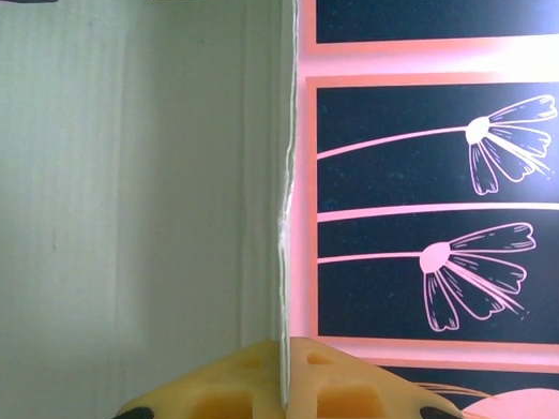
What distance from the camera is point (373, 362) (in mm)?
553

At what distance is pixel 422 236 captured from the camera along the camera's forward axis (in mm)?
485

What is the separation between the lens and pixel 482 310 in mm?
511

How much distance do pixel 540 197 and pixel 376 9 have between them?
26.5cm

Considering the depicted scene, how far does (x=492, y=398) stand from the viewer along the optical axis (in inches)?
21.86

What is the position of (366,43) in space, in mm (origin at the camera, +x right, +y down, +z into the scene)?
(86, -164, 417)

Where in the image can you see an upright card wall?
(288, 191)

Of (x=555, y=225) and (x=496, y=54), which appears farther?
(x=555, y=225)

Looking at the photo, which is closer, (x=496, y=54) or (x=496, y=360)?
(x=496, y=54)

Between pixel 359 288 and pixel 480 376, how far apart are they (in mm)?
203

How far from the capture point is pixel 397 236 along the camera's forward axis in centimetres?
48.7

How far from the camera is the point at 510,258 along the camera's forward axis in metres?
0.48

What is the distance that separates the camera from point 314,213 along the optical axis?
485 millimetres

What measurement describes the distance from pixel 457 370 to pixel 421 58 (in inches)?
15.28

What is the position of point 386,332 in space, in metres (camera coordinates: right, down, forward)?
(0.134, 0.155, 0.534)

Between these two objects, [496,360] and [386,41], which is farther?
[496,360]

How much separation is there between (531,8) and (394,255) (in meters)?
0.28

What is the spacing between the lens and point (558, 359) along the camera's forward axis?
52.4 cm
